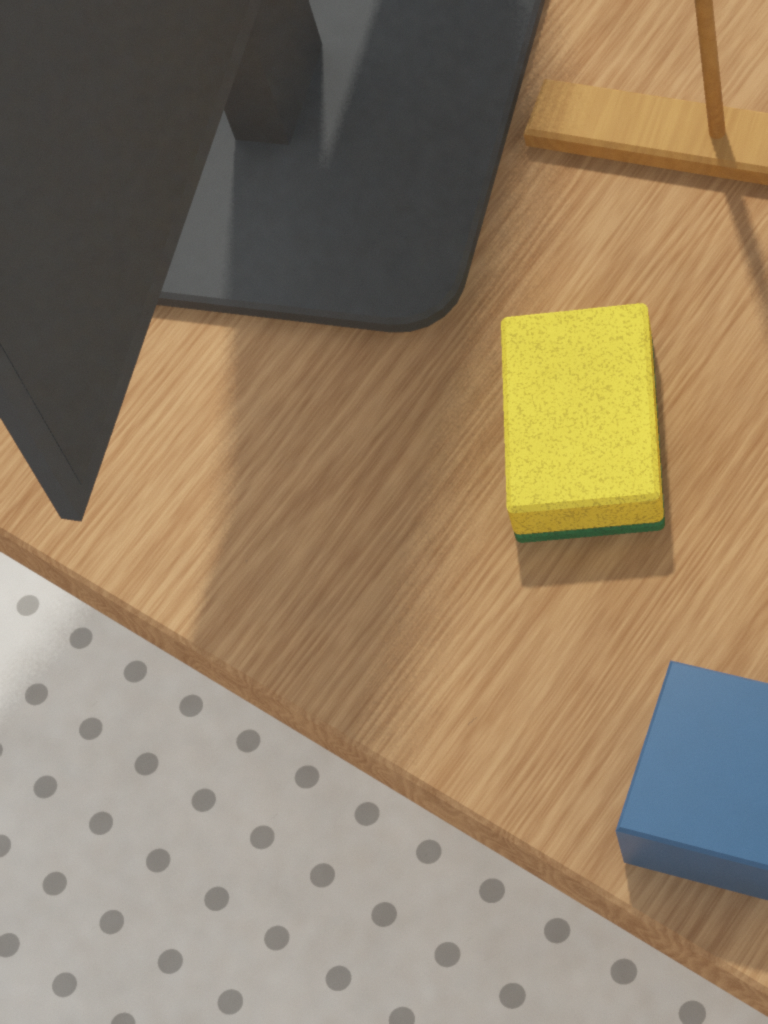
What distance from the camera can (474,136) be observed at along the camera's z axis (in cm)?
104.8

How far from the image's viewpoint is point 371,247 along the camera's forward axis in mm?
1029

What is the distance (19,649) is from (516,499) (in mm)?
894

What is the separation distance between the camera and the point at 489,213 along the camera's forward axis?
1039mm

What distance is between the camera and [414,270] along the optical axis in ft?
3.345

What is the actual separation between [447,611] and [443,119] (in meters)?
0.230

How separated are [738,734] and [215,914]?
83.2 centimetres

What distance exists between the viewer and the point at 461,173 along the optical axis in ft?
3.411

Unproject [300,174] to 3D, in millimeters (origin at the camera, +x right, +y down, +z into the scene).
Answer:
(-36, -144, 1055)

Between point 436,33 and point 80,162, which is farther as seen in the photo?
point 436,33

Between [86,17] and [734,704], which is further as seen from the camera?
[734,704]

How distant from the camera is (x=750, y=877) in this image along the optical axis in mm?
856

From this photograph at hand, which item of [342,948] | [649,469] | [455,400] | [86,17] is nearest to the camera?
[86,17]

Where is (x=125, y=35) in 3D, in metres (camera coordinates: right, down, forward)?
(-0.089, -0.164, 0.855)

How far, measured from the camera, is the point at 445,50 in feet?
3.522

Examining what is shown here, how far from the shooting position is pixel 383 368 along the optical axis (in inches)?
39.80

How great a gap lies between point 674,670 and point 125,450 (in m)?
0.259
